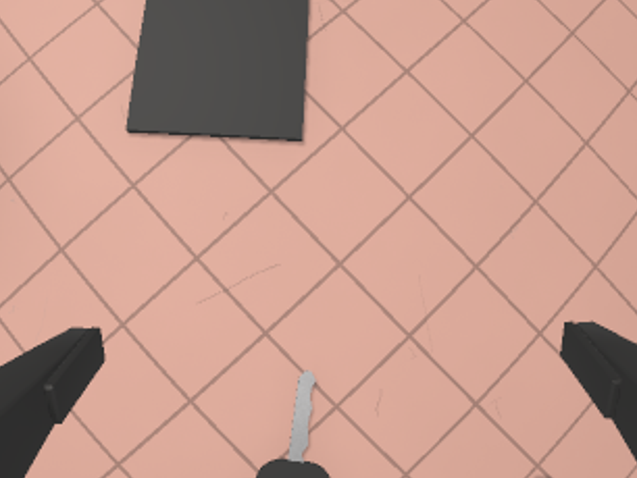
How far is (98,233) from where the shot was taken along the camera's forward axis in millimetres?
221

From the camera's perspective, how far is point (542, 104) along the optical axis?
9.55 inches

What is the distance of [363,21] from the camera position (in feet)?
0.795

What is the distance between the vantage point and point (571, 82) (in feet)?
0.805

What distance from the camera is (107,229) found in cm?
22.1

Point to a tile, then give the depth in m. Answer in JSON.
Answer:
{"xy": [221, 61], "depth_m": 0.231}

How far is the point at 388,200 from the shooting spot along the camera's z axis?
231 millimetres

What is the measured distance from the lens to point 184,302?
220 mm
